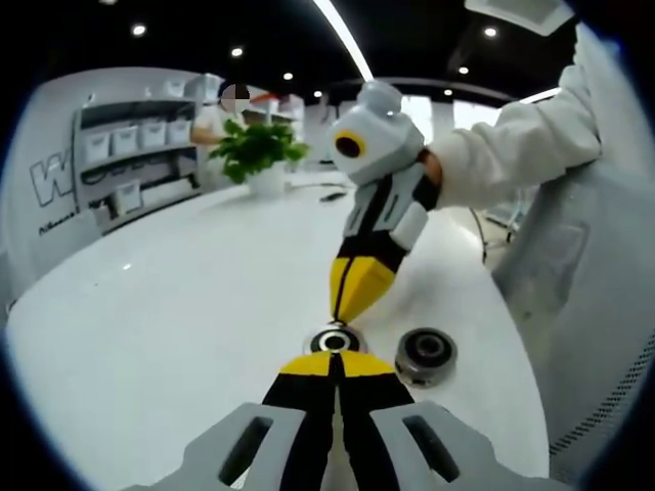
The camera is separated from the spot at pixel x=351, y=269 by 16.4 cm.
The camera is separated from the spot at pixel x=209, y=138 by 111.8 cm.
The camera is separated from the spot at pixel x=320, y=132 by 460.0 cm.
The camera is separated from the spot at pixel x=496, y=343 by 13.1 cm.
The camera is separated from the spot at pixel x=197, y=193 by 208.6 cm.
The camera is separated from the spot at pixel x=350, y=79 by 372.5 cm.
